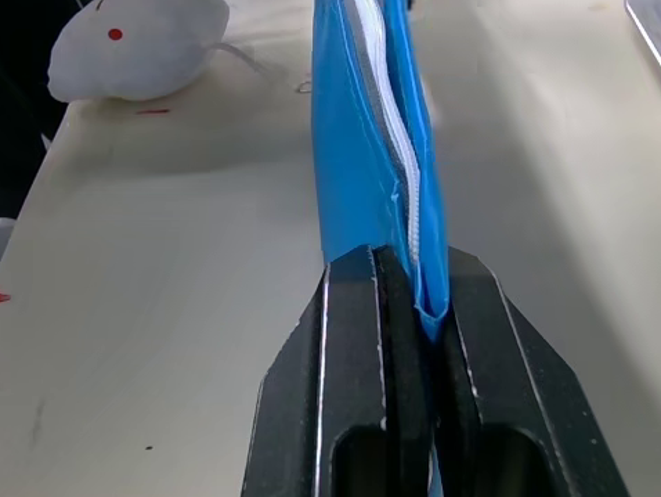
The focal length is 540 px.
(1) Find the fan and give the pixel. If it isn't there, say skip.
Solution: skip
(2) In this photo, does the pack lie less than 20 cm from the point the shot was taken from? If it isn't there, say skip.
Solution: yes
